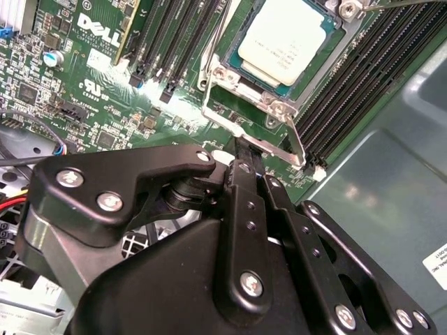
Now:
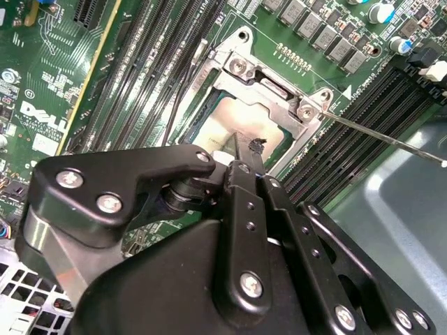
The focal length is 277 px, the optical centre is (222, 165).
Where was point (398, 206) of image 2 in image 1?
[440, 99]
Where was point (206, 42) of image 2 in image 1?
out of view
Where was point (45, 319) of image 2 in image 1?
hidden
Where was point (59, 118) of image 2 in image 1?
[112, 30]
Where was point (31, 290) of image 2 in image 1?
hidden
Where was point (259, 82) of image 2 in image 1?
out of view
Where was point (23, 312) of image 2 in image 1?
hidden
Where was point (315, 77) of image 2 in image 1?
out of view
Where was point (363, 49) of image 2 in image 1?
out of view
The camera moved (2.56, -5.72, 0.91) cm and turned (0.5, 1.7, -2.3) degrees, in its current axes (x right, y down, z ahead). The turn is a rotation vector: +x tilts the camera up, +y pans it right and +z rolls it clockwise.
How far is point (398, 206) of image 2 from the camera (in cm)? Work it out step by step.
Match in image 1: (440, 99)
Lens distortion: small
With the camera's turn undone = (440, 99) rotated by (-0.5, -1.7, 2.3) degrees = (429, 111)
Disparity in y = 111 − 206 = -95 px
Pixels from centre = 111 − 165 = -54 px
Depth = (focal length × move down − pixels from centre × move ahead) / disparity = (277 × (-5.72) − (-54) × 0.91) / (-95) = (-1584.44 − (-49.14)) / (-95) = -1535.3 / (-95) = 16.2 cm
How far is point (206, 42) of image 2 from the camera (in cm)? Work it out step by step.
Match in image 1: out of view, so can't triangulate
Estimated depth ≈ 13.8 cm
